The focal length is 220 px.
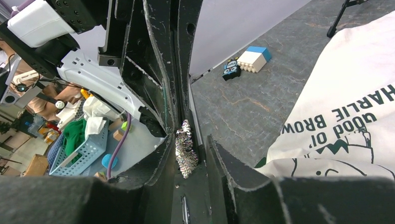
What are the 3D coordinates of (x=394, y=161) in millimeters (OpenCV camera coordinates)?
(226, 57, 252)

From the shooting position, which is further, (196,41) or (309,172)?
(196,41)

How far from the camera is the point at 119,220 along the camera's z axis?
43 millimetres

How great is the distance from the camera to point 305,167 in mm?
233

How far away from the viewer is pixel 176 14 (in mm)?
161

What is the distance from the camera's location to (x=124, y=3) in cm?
15.8

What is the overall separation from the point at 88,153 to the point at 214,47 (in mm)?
575

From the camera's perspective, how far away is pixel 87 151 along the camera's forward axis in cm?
75.2

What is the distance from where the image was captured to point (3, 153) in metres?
4.471

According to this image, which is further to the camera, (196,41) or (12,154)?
(12,154)

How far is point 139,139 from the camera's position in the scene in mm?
700

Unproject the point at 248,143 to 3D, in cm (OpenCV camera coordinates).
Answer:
(10.3, 6.4, 44.1)

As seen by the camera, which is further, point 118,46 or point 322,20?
point 322,20

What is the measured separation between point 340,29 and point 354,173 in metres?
0.397

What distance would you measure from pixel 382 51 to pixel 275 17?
0.372 metres

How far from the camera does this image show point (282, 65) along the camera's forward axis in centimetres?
52.3

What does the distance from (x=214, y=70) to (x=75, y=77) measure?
0.404 metres
